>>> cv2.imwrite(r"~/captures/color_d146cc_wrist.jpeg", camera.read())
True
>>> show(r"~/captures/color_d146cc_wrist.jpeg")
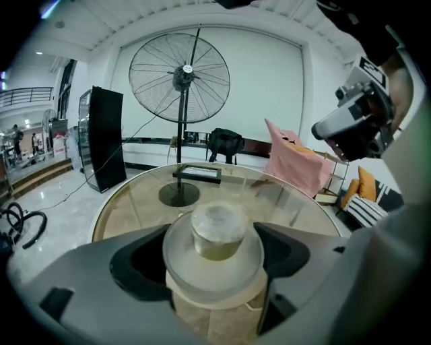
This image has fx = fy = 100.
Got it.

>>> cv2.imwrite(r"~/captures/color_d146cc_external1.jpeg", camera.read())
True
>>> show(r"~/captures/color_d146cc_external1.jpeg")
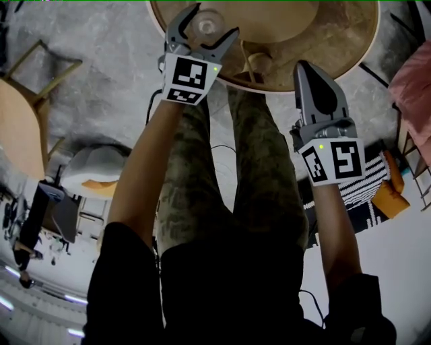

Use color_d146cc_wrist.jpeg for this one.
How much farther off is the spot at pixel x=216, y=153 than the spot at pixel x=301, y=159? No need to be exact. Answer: 0.62 metres
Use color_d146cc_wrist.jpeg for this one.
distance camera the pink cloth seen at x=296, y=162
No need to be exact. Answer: 0.72 metres
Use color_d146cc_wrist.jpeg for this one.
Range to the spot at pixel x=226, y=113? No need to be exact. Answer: 1.33 metres
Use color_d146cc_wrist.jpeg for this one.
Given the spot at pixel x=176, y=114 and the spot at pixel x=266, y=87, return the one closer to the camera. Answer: The spot at pixel x=176, y=114
